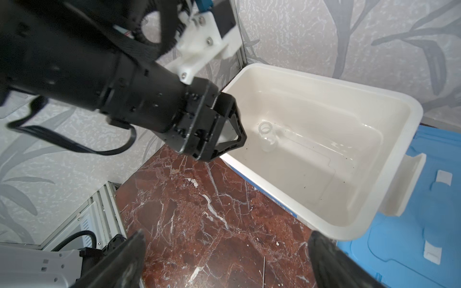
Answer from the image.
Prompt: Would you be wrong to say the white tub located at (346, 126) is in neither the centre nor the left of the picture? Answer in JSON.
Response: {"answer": "no"}

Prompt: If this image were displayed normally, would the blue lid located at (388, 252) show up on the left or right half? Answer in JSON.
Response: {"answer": "right"}

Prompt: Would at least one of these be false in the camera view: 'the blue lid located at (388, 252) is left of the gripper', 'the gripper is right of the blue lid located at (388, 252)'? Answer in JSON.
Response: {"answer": "yes"}

